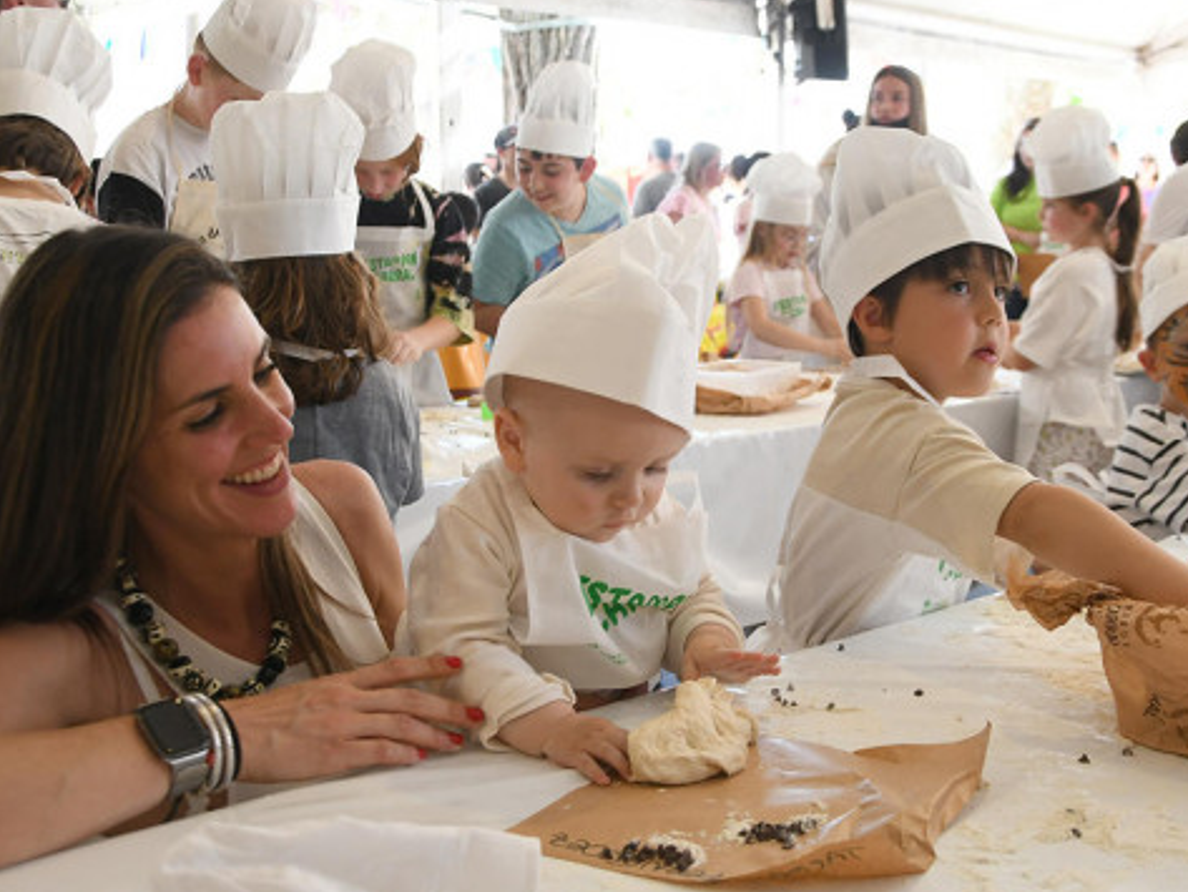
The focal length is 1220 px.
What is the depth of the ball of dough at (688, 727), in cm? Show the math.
Edge pixels: (628, 732), (757, 732)
Physical span ≈ 13.2 cm
Apparent span = 757 − 628 = 129 px
Distance = focal length × physical span / apparent span = 1220 × 13.2 / 129 = 124.8 cm
